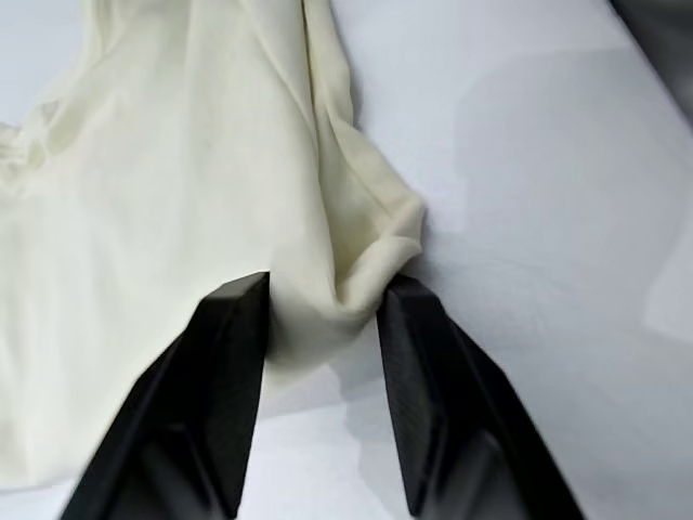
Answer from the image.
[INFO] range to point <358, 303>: 3.1 inches
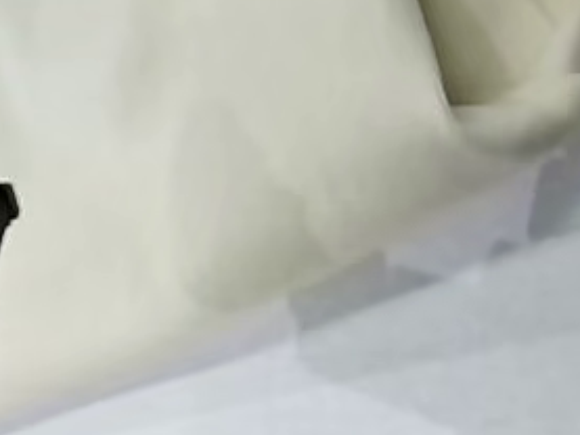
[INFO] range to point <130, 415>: 6.9 inches
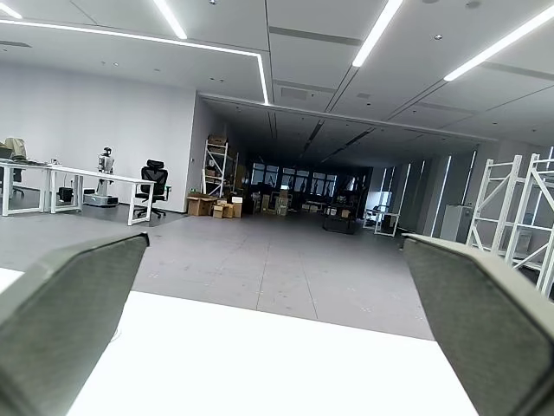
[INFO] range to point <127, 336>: 14.7 inches
